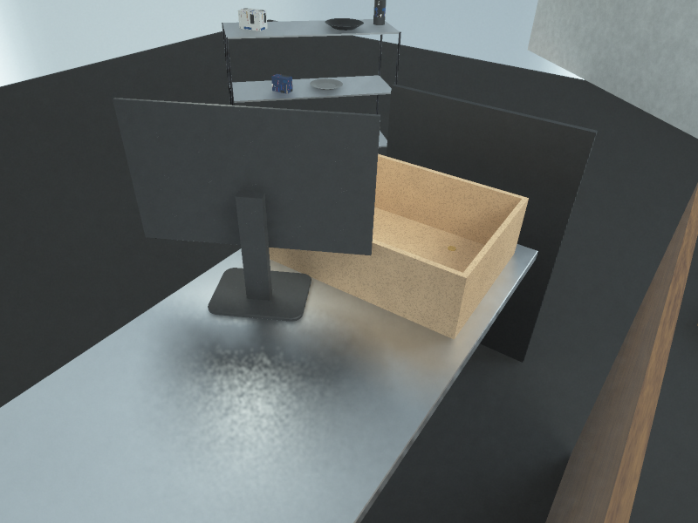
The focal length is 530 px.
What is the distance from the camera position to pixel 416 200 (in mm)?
1501

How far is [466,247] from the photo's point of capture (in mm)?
1438

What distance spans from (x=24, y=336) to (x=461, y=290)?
1.861 metres

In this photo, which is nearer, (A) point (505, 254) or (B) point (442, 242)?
(A) point (505, 254)

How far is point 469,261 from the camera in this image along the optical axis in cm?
138.6

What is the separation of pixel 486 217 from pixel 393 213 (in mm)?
288

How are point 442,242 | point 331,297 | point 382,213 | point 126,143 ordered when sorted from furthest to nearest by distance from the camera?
point 382,213, point 442,242, point 331,297, point 126,143

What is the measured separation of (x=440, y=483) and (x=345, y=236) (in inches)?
37.65

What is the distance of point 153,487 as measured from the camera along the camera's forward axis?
0.856 m

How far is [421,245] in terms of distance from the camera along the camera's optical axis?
1.439m

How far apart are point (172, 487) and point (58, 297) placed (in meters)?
1.769

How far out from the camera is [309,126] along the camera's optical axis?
993 mm

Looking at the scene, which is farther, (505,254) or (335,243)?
(505,254)

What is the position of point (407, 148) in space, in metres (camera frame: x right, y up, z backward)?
(0.212, 0.406, -1.895)

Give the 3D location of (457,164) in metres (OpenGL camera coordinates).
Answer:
(0.373, 0.334, -1.813)

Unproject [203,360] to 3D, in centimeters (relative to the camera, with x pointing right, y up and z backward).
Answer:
(-29.8, -20.3, -108.2)

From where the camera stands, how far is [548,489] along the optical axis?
1643 millimetres

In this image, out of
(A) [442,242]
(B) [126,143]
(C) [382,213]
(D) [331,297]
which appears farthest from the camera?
(C) [382,213]

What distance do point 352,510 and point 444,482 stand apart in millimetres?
919

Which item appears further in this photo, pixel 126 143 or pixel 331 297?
pixel 331 297

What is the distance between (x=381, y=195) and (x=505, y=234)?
44.6cm

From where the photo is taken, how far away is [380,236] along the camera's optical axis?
1.468 metres

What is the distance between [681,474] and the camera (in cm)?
169.7
